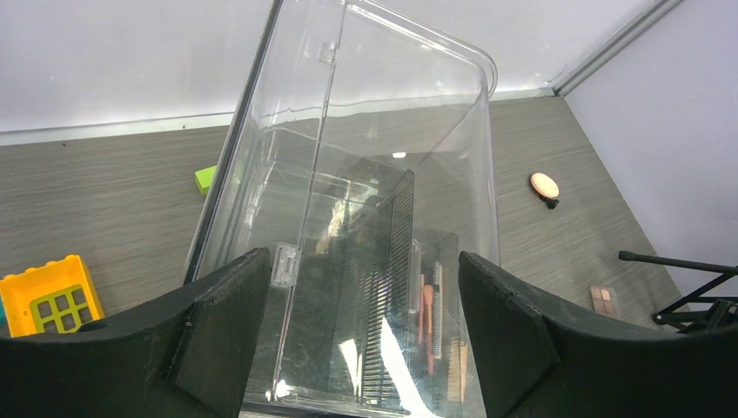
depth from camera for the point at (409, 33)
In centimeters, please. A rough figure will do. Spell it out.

twenty-six centimetres

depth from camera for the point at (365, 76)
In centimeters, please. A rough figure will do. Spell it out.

twenty-five centimetres

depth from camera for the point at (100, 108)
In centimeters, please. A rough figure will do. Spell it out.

forty-five centimetres

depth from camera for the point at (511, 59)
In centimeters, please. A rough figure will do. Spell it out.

seventy-three centimetres

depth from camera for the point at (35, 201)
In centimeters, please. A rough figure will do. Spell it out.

forty-one centimetres

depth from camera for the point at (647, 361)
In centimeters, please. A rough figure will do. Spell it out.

five centimetres

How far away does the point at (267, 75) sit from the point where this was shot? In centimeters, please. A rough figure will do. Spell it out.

nineteen centimetres

